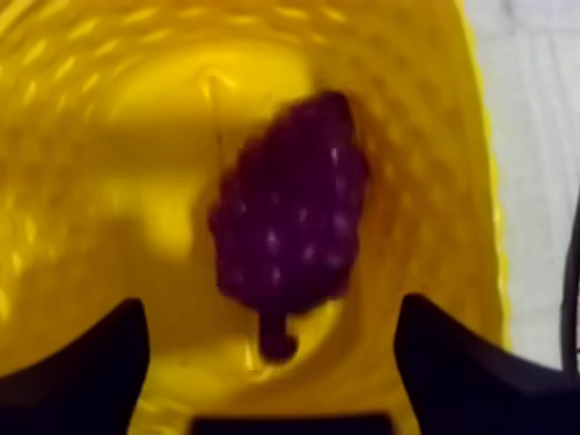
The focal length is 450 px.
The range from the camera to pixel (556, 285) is 25 centimetres.
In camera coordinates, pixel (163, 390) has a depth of 24 centimetres.
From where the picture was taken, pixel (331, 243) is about 18 centimetres away.
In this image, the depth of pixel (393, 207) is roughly 21 centimetres.
